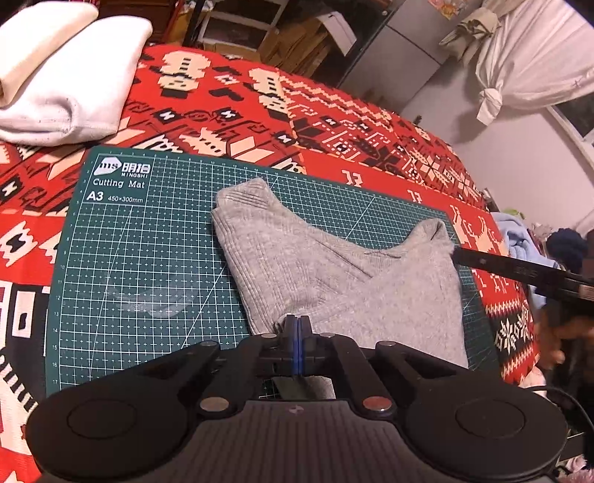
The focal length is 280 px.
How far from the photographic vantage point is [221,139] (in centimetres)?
24.6

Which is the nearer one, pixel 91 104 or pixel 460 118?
pixel 91 104

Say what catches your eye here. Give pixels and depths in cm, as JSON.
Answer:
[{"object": "grey garment", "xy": [334, 274], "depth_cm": 20.0}, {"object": "green cutting mat", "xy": [148, 260], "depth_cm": 16.1}]

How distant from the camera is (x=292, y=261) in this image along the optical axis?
184 mm

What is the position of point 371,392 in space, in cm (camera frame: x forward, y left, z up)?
(6.5, -1.9, -3.5)

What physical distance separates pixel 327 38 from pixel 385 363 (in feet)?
5.75

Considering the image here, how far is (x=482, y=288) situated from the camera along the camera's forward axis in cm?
34.1

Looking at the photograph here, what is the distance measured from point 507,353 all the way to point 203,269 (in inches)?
16.64

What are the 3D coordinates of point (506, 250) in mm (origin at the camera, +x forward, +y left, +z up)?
(468, -448, 18)

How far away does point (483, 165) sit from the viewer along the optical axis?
3.989 feet

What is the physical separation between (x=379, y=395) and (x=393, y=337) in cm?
14.9

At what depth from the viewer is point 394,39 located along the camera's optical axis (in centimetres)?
115.0

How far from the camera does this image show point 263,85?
0.34m

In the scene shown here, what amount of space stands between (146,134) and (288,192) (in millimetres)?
146

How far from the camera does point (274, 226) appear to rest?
19.1 centimetres

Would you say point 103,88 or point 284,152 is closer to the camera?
point 103,88

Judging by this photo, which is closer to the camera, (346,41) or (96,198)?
(96,198)

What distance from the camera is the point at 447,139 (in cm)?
142.0
